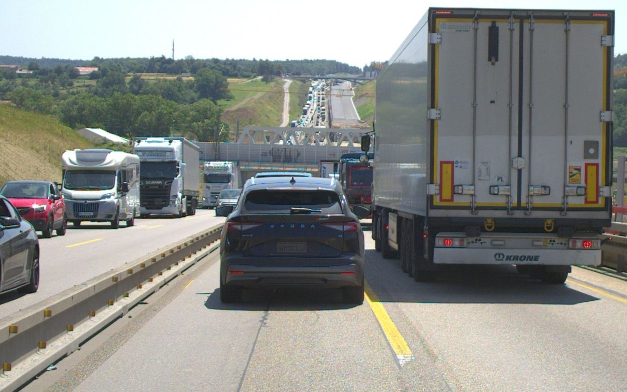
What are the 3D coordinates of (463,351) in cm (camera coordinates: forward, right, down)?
(1418, 137, 141)

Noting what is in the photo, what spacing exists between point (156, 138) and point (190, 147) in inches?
70.2

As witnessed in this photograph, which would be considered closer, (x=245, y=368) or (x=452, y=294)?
(x=245, y=368)

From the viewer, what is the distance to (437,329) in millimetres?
16292

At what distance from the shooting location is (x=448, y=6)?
21.1 metres

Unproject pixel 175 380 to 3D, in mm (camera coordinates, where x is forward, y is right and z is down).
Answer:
(11893, -1053, 1400)

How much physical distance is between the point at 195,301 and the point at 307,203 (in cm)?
229

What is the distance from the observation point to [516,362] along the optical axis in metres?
13.4

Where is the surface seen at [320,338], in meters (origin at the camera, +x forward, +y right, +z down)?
(15.19, 0.06, 1.38)

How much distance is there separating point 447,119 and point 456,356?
7779 mm

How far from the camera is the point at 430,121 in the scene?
2340 centimetres

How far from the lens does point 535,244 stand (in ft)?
70.1

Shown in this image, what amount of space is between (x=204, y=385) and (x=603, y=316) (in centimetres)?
787

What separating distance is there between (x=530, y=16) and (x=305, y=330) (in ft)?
23.0

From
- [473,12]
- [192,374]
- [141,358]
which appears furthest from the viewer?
[473,12]

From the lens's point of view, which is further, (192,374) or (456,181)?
(456,181)

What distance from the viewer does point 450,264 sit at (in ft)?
78.1

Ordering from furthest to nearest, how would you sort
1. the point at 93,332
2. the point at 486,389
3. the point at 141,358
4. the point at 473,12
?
the point at 473,12 > the point at 93,332 > the point at 141,358 > the point at 486,389

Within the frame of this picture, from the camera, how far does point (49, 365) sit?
1187 centimetres

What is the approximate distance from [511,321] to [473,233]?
394 cm

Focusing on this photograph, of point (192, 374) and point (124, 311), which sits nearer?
point (192, 374)

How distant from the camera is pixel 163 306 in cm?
1900

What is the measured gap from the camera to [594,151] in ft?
69.6
